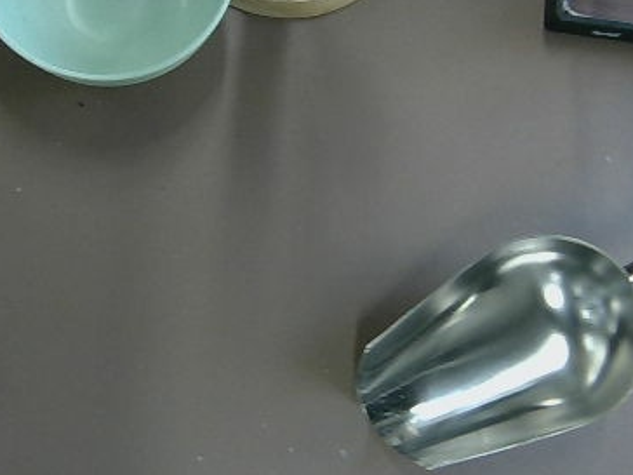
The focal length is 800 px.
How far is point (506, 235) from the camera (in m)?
0.45
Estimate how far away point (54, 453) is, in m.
0.42
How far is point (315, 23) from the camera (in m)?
0.46
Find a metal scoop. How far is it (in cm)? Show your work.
Pixel: (503, 350)
Endpoints: (537, 237), (632, 389)
Size in the image = √((632 − 537)² + (389 − 237)²) = 179 px
Physical size ≈ 8.9 cm
Distance from the camera = focal length × physical size / size in the image = 800 × 8.9 / 179 = 39.8 cm
